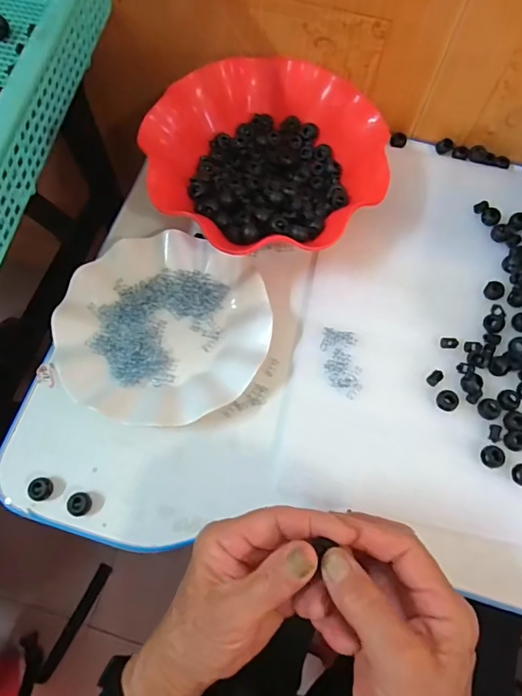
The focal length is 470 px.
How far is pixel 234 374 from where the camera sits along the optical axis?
40.2cm

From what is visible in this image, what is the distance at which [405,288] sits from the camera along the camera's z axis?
1.461ft

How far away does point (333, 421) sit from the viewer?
0.395 metres

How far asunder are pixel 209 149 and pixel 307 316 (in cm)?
21.5

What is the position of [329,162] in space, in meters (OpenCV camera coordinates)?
(0.071, -0.193, 0.488)

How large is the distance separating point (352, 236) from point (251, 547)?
315 mm

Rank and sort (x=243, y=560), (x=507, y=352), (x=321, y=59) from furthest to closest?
1. (x=321, y=59)
2. (x=507, y=352)
3. (x=243, y=560)

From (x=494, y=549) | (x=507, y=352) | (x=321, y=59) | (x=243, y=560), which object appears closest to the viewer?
(x=243, y=560)

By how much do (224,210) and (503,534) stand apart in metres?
0.366

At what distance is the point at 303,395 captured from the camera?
40.3 cm

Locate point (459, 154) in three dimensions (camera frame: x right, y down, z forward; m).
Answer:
(0.220, -0.214, 0.519)

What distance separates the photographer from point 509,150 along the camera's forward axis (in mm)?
513

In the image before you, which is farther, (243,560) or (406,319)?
(406,319)

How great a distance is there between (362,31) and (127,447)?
1.438 feet

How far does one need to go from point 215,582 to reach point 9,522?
0.987 meters

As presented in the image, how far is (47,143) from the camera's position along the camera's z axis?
0.359 meters

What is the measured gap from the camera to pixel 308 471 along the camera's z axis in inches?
15.12

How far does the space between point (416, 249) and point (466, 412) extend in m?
0.167

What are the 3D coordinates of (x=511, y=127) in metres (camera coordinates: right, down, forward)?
(0.262, -0.231, 0.490)

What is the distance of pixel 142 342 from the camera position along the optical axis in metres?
0.413

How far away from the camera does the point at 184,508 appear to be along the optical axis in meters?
0.375

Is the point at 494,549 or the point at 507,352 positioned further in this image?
the point at 507,352

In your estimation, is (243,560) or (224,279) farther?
(224,279)
